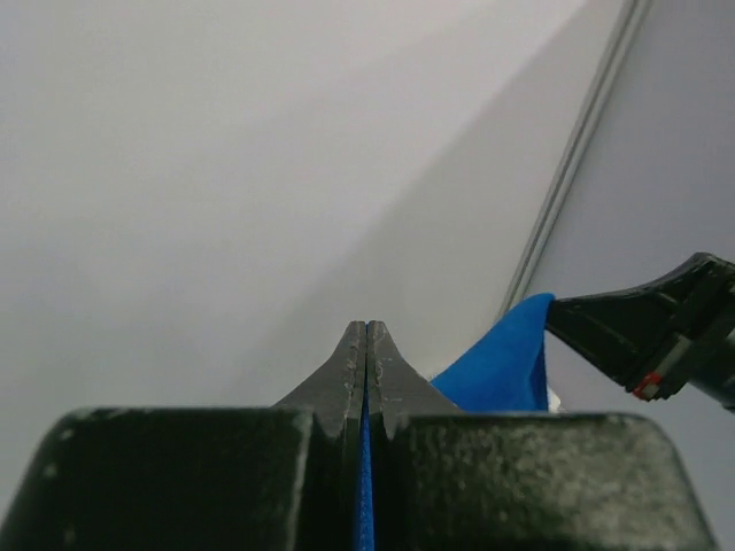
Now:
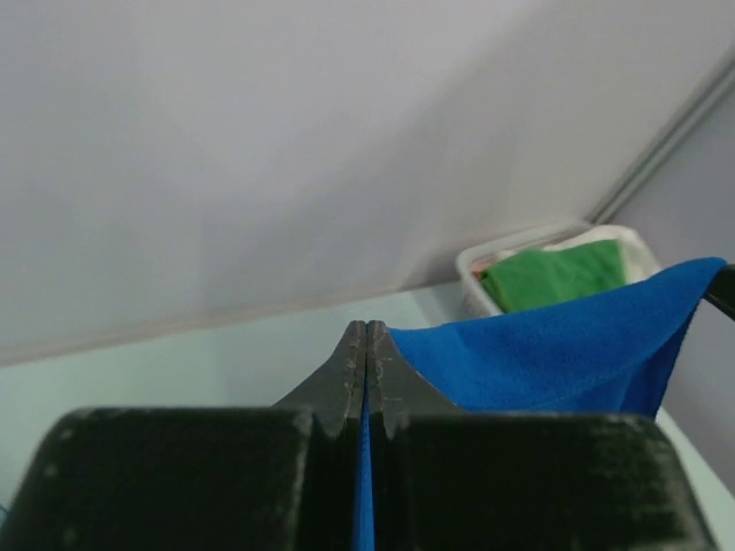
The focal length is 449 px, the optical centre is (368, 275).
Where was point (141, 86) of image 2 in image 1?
[116, 311]
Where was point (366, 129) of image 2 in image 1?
[274, 313]
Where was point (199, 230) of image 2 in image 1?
[156, 401]
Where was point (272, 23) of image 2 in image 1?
[199, 263]
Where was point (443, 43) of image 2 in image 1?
[315, 254]
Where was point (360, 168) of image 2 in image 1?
[275, 339]
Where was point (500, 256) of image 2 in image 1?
hidden
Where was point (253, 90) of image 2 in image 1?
[190, 301]
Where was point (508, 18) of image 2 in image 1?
[355, 234]
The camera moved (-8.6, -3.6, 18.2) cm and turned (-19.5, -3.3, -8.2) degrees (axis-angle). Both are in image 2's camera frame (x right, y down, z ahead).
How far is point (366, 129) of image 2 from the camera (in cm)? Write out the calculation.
Match in image 1: (274, 313)
Lens distortion: small
With the camera's turn undone = (274, 313) rotated by (19.5, 3.3, 8.2) degrees = (305, 146)
Shift in x = 305 - 366 = -61 px
Pixels from centre = 305 - 368 = -63 px
Depth = (focal length * move right - pixels from centre * move ahead) / shift = (449 * (-8.6) - (-63) * 18.2) / (-61) = (-3861.4 - (-1146.6)) / (-61) = -2714.8 / (-61) = 44.5 cm
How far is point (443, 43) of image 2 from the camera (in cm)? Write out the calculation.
Match in image 1: (315, 254)
Lens distortion: small
With the camera's turn undone = (315, 254) rotated by (19.5, 3.3, 8.2) degrees = (353, 87)
Shift in x = 353 - 443 = -90 px
Pixels from centre = 353 - 368 = -15 px
Depth = (focal length * move right - pixels from centre * move ahead) / shift = (449 * (-8.6) - (-15) * 18.2) / (-90) = (-3861.4 - (-273)) / (-90) = -3588.4 / (-90) = 39.9 cm
